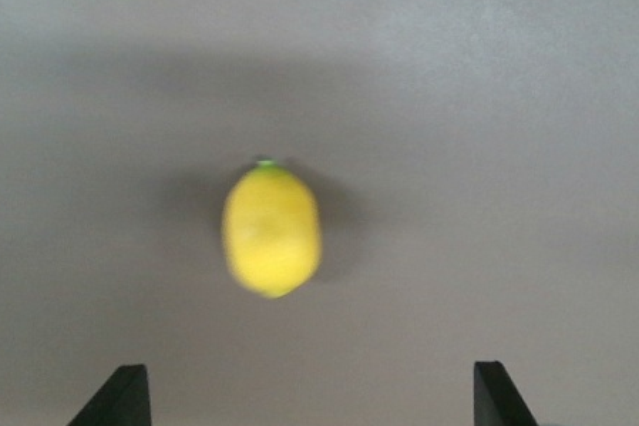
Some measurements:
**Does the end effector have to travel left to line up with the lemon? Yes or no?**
yes

